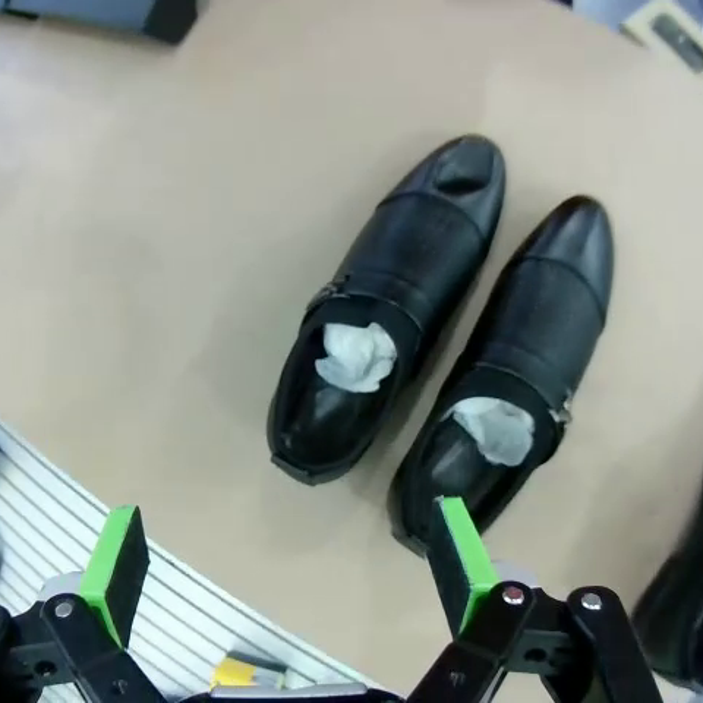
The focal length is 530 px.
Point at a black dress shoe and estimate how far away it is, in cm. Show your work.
Pixel: (412, 264)
Edges: (336, 273), (436, 337)
Apparent span = √((436 − 336)² + (337 − 273)²) = 119 px
Real span ≈ 7.7 cm
Depth = focal length × real span ÷ apparent span = 530 × 7.7 ÷ 119 = 34.3 cm
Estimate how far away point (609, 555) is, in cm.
34.0
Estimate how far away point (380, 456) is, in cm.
39.1
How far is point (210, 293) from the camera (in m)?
0.428
